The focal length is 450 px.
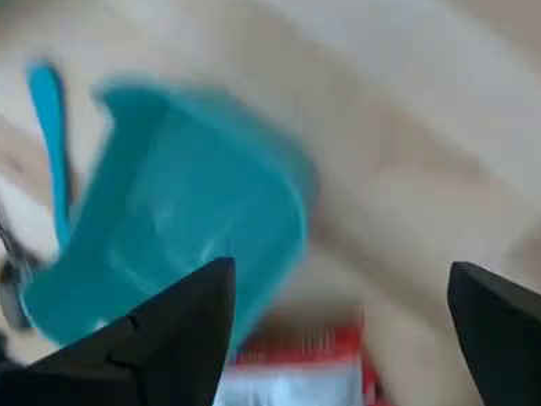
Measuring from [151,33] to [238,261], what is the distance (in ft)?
0.410

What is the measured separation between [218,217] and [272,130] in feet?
0.187

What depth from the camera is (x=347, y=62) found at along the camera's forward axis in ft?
0.661

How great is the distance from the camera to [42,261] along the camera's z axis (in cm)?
30.5

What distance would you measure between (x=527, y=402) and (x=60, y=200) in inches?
10.47

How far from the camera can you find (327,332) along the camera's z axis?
0.257 meters

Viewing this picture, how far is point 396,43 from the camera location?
7.56 inches

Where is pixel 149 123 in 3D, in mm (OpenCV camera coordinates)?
(-61, -41, 235)

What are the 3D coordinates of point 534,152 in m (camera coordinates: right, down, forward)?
(0.116, -0.022, 0.190)

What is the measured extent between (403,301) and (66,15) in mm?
228

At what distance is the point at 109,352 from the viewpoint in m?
0.064

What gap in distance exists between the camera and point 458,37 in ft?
0.602

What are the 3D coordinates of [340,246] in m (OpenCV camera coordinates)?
(0.037, 0.023, 0.235)

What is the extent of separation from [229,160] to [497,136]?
5.06 inches

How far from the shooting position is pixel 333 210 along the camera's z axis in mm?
229

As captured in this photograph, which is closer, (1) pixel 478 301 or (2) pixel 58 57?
(1) pixel 478 301

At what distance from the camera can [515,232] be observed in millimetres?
205

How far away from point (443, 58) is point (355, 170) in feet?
0.210

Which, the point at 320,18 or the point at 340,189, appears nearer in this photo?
the point at 320,18

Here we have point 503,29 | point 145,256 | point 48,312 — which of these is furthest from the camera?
point 145,256

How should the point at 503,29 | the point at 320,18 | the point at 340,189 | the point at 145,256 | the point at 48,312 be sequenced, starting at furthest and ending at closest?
the point at 145,256
the point at 48,312
the point at 340,189
the point at 320,18
the point at 503,29

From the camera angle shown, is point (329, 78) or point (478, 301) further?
point (329, 78)

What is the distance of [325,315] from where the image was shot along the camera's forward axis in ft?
0.832
